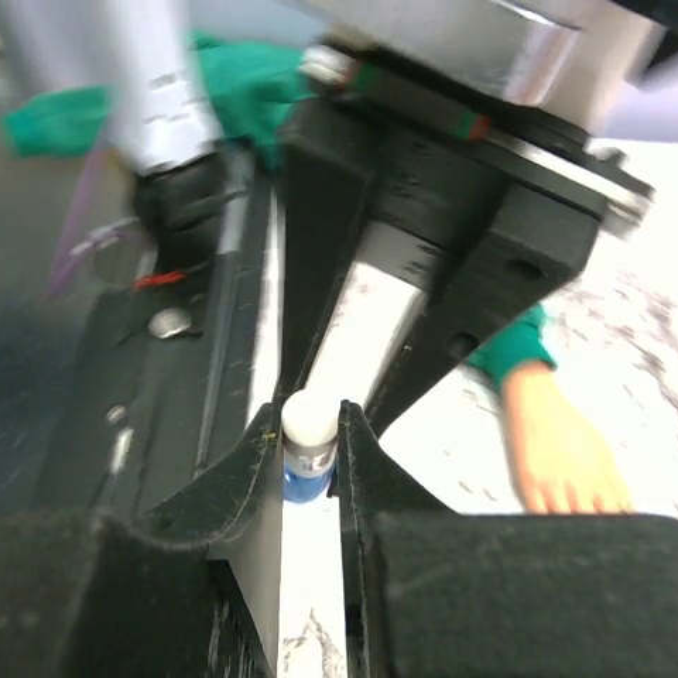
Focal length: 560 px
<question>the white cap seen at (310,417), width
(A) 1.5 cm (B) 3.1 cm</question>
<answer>(A)</answer>
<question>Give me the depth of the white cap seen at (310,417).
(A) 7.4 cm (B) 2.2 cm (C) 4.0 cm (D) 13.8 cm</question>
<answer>(D)</answer>
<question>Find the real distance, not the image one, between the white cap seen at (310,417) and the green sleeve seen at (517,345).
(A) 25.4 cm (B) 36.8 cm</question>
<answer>(B)</answer>
